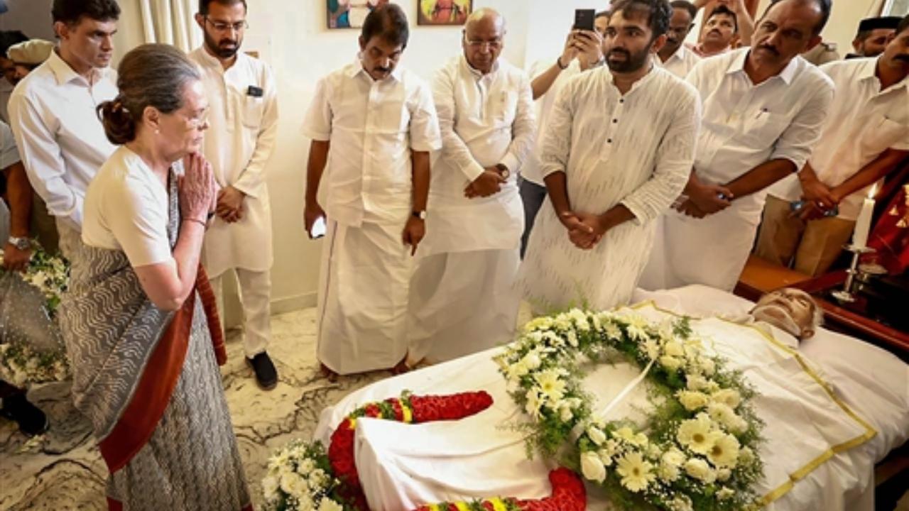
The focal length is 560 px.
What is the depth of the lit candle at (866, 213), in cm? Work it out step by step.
Edge pixels: (873, 184), (857, 249)
Real size ≈ 28.1 cm
Apparent size = √((873 - 857)² + (249 - 184)²) = 67 px
Depth = focal length · real size / apparent size = 560 · 28.1 / 67 = 234.9 cm
